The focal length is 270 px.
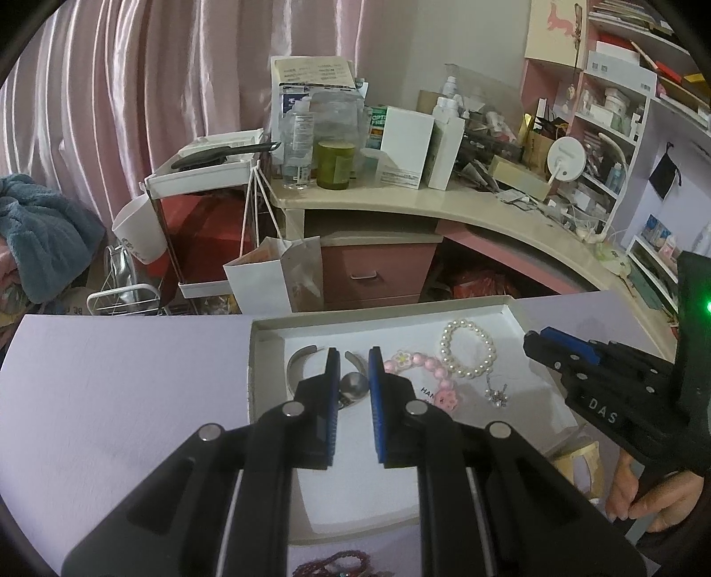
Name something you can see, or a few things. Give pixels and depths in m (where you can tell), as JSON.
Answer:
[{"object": "pearl bracelet", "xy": [468, 349]}, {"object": "pink bead bracelet", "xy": [427, 364]}, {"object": "dark red bead strand", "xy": [331, 564]}, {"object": "silver cuff", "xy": [299, 354], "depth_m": 0.236}, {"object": "small sparkly charm", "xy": [497, 393], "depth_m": 0.228}, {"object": "yellow bangle", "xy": [582, 471]}]

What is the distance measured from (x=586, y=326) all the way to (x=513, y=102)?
0.940 metres

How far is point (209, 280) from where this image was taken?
1.746 ft

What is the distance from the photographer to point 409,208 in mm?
540

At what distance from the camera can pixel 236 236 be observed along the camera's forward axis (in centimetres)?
49.5

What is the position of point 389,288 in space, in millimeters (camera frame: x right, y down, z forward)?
(96, -6, 736)

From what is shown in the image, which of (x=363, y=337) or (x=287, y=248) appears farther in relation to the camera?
(x=287, y=248)

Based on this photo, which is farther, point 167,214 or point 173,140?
point 173,140

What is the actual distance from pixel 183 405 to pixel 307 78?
0.654 m

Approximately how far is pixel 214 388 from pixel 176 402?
41 millimetres

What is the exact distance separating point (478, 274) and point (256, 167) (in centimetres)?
80.7

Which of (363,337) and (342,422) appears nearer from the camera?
(342,422)

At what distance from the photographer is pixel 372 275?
68.0cm

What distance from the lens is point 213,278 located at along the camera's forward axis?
531 millimetres

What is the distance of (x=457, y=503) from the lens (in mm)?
40

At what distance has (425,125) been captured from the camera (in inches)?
20.13

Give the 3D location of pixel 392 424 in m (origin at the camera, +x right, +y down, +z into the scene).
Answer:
(0.011, 0.038, 0.071)

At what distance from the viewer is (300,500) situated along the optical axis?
0.148 meters
